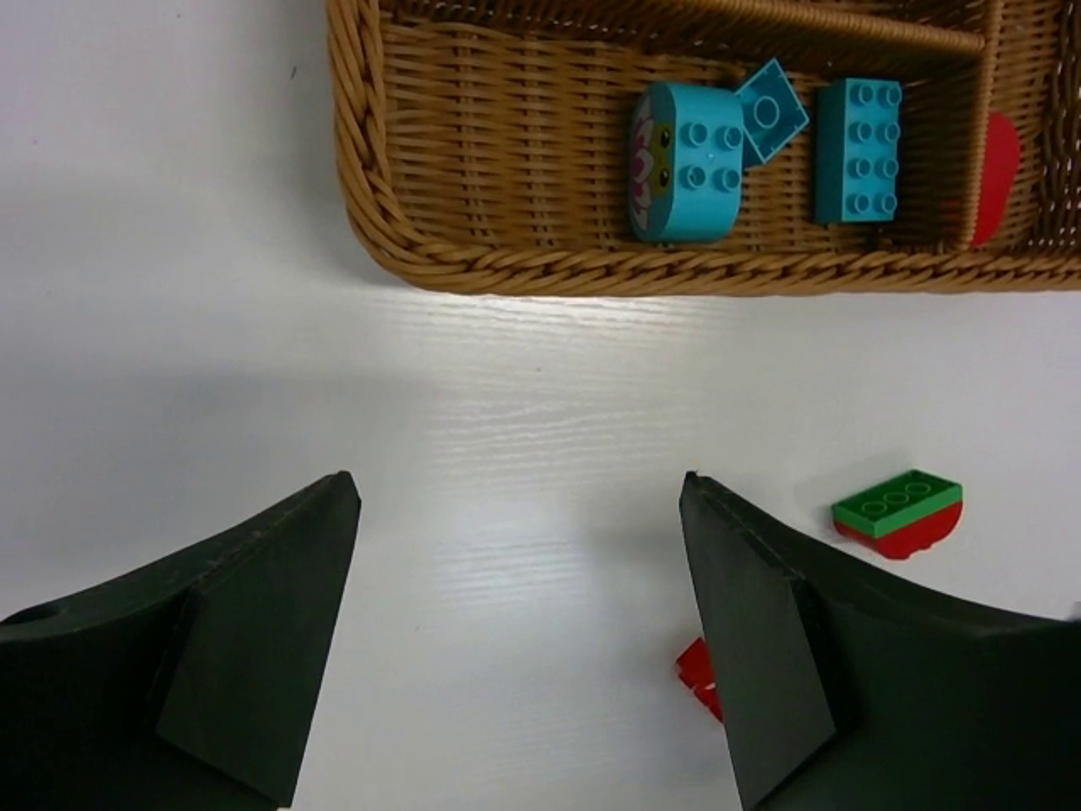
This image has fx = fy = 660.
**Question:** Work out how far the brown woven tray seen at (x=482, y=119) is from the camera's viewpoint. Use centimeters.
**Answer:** 26.7

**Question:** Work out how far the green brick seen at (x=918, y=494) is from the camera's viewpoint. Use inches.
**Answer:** 14.6

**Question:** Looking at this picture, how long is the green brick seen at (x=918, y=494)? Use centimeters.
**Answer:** 6.6

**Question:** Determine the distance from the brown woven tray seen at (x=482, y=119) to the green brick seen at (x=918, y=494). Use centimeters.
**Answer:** 30.6

